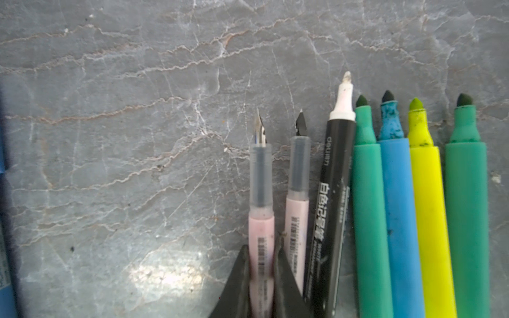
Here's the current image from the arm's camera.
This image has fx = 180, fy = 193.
To center on the blue pen near (395, 146), the arm must translate right.
The left/right gap between the gripper fingers and the pink pen near (297, 198) measures 2 cm to the right.
To aim directly at the pink pen near (297, 198), the end effector must shift, in its own camera frame, up.
